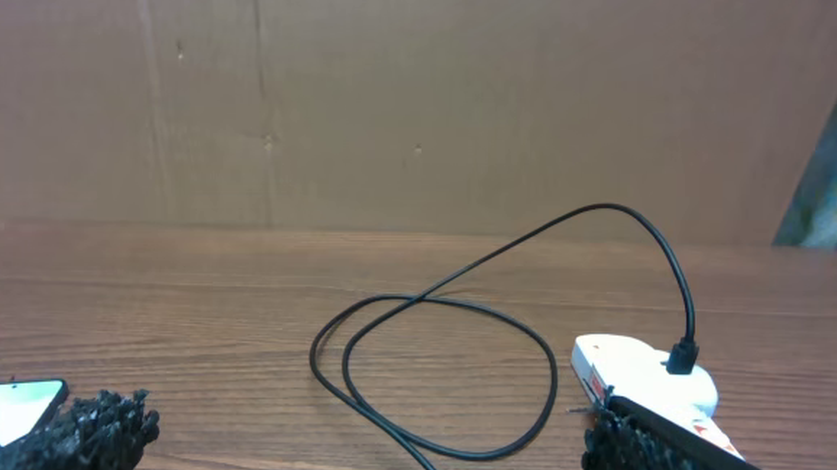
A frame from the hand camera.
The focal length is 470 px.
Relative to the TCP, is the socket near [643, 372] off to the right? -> Yes
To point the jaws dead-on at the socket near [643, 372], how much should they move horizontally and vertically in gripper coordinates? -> Right by 173 mm / down by 125 mm.
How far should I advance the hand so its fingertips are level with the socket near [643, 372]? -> About 167 mm.
